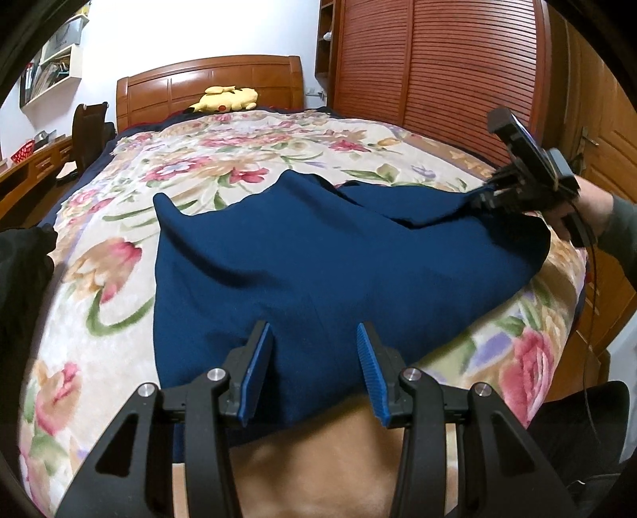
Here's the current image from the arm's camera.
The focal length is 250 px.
How far is the flowered bed at column 223, row 175 from where the picture was taken? Reply in plain English.
Answer: About 498 millimetres.
What's the z-distance of the point at column 267, row 141 from the camera? Reply in plain English.
Answer: It's about 783 millimetres away.
Compute the norm of the vector from the point at column 192, row 432 to the flowered bed at column 223, row 175. Reply in plain English.
Answer: About 542 millimetres.
Checking: how far is the point at column 321, row 208 from my camera right now? Reply in plain English.
Answer: Approximately 279 millimetres.
Is the point at column 424, row 144 nearer to the point the photo was taken from than the point at column 272, row 60?
Answer: Yep
Can you tell how far the point at column 192, row 432 is from the camera? Reply in plain English.
Answer: Roughly 48 millimetres.
Checking: how far is the point at column 450, row 138 from my camera right now? Reply in plain English.
Answer: Roughly 868 millimetres.
Please report the distance between the lens and the point at column 384, row 117. Reply in plain English.
Answer: Looks like 1172 millimetres.
